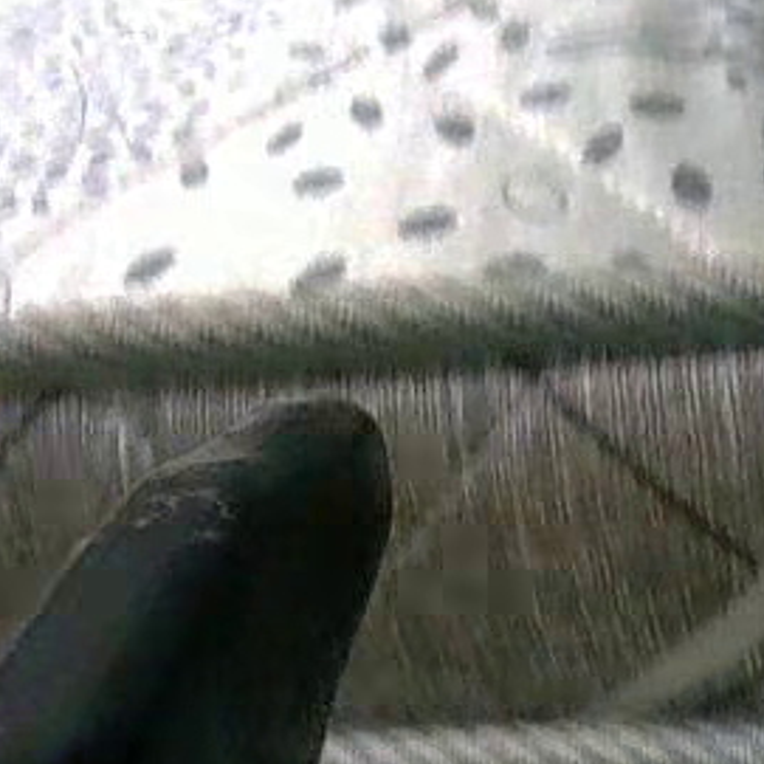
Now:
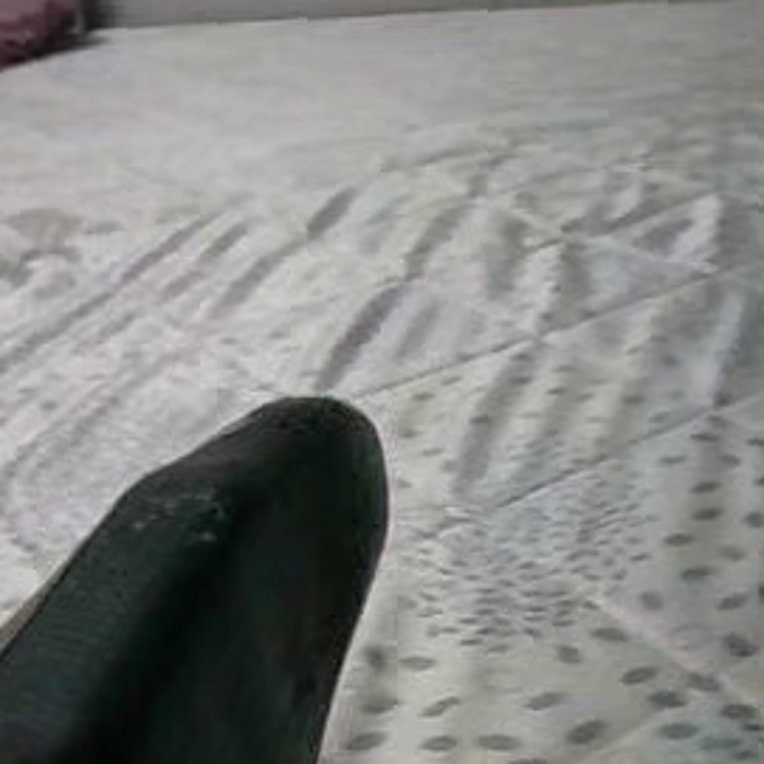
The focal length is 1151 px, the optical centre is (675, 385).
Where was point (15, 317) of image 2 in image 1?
out of view
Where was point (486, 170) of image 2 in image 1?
out of view
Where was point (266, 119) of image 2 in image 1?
out of view
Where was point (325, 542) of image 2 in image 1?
on the gripper
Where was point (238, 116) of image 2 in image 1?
out of view
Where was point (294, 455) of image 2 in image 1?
on the gripper
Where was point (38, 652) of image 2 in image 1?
on the gripper
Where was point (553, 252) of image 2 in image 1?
out of view
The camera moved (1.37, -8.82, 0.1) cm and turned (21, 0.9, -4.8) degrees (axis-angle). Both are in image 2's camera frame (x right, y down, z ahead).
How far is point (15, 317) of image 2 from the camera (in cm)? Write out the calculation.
Same point in image 1: out of view, so can't triangulate
Depth ≈ 51.7 cm
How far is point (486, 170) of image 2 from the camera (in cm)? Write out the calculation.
Same point in image 1: out of view, so can't triangulate
Depth ≈ 69.3 cm
